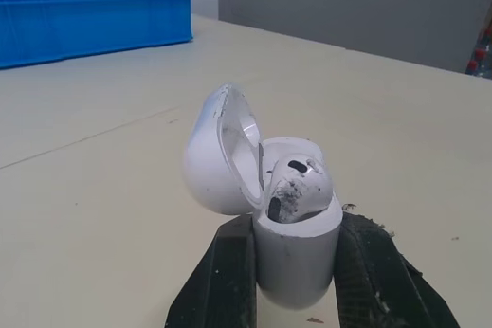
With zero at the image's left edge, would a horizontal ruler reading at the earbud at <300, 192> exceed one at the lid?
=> Yes.
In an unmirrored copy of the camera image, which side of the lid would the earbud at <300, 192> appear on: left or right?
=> Right.
